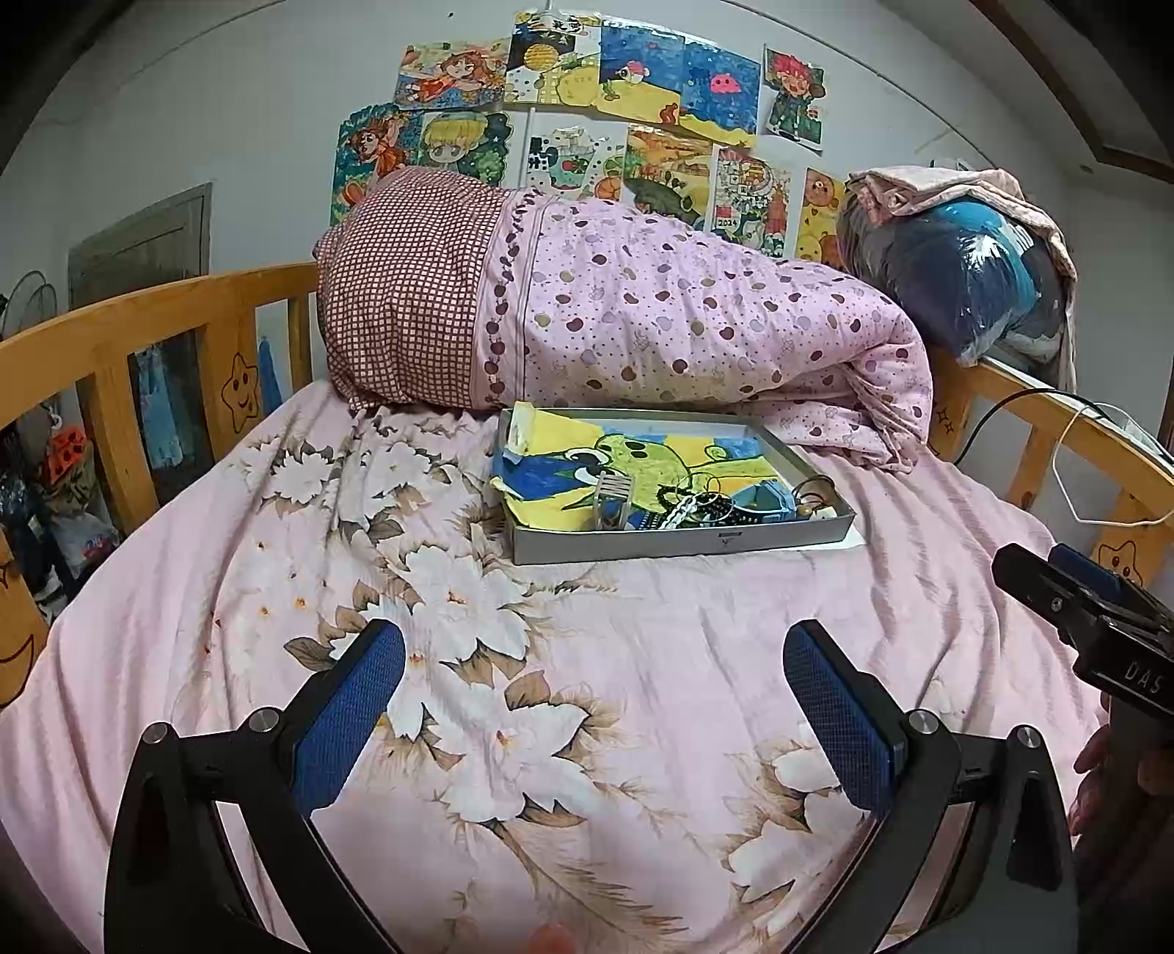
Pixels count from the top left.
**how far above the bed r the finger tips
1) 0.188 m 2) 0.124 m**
2

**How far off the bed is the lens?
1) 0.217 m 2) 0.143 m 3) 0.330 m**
1

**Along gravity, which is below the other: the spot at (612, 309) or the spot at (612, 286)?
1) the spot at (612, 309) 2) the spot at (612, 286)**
1

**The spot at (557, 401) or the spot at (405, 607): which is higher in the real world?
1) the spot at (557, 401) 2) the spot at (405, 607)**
1

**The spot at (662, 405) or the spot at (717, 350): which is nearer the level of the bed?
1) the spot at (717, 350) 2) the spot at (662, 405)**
2

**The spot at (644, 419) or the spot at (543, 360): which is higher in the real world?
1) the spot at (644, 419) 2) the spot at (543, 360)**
2

